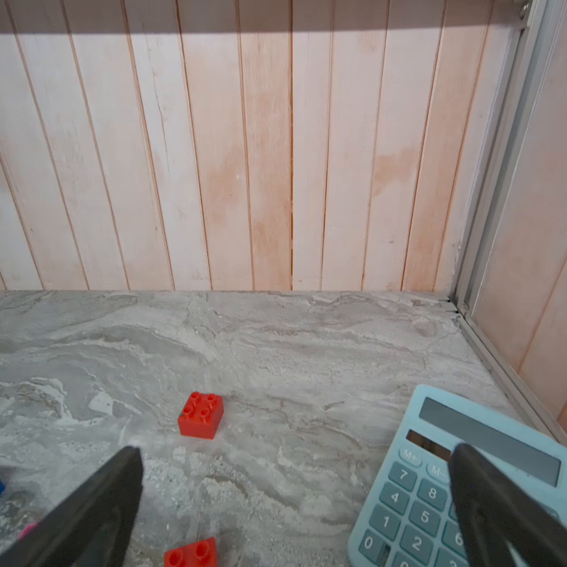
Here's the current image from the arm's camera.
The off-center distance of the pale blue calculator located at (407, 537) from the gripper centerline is 7.1 cm right.
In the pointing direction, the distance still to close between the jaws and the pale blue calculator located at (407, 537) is 5.7 cm.
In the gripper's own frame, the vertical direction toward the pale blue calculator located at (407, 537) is down.
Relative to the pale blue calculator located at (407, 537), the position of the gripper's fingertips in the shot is higher.
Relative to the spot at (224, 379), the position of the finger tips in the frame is lower.
